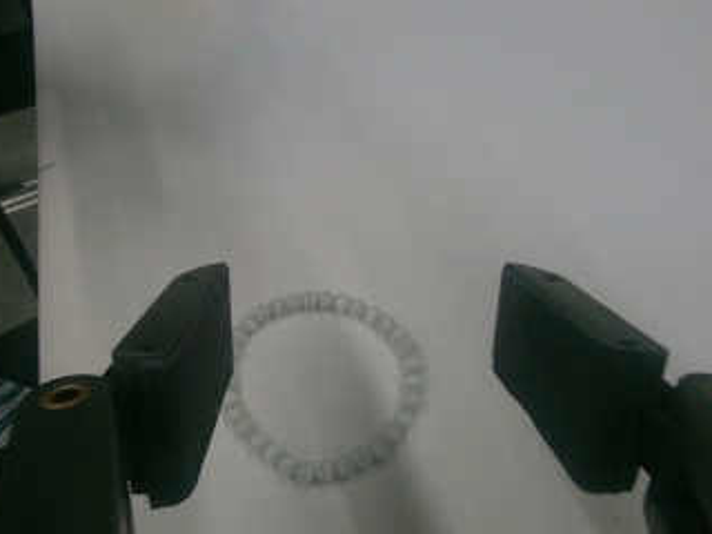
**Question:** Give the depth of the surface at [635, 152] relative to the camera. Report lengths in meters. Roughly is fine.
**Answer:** about 0.20 m

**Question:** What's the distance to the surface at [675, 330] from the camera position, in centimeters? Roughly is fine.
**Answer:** about 16 cm

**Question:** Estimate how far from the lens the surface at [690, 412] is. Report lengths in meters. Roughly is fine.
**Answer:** about 0.07 m

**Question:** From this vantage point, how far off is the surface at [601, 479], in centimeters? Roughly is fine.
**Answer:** about 8 cm

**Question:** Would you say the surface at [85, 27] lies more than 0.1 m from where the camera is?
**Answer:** yes

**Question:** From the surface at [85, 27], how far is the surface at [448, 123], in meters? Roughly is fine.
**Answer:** about 0.23 m

